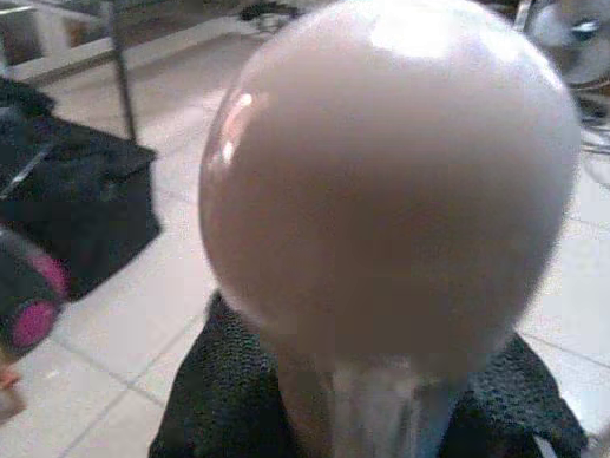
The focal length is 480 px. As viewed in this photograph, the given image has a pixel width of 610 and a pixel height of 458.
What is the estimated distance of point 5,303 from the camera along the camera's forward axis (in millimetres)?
886

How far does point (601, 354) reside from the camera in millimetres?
1034

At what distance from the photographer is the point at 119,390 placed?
0.904m

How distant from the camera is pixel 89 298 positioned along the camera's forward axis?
3.497 ft

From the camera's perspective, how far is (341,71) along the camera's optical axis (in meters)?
0.050

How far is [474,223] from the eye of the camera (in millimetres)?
49

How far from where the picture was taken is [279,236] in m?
0.053

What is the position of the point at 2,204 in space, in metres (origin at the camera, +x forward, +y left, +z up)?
(0.889, 0.561, 0.045)

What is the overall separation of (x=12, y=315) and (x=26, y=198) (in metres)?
0.220

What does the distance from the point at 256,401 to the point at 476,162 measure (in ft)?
0.123

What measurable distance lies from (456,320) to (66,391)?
39.45 inches

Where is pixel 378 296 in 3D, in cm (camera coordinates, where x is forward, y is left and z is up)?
(5.2, -0.8, -0.7)

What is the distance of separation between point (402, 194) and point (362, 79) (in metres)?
0.012

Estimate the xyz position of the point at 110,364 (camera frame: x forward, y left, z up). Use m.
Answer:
(0.943, 0.381, -0.264)

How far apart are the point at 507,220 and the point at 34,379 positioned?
1050 mm

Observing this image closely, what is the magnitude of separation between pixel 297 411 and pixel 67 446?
0.932 metres

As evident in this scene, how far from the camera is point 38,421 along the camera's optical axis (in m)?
0.850

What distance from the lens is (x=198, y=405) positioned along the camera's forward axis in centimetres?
5.9
